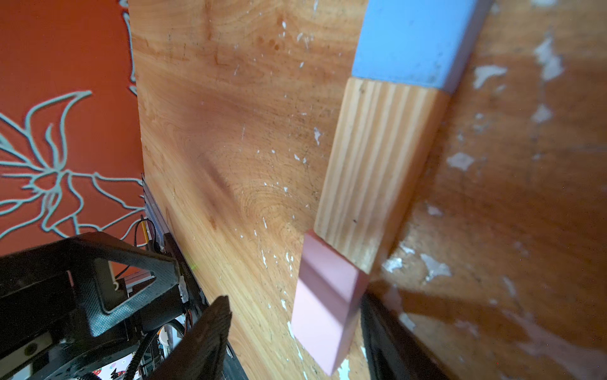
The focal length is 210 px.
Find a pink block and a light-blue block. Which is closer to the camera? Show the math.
Pink block: pixel (332, 282), depth ≈ 9.1 cm
Light-blue block: pixel (418, 37), depth ≈ 5.7 cm
Depths: 5.7 < 9.1
Answer: light-blue block
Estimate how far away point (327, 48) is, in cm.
9.4
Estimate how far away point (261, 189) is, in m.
0.148
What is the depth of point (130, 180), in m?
0.502
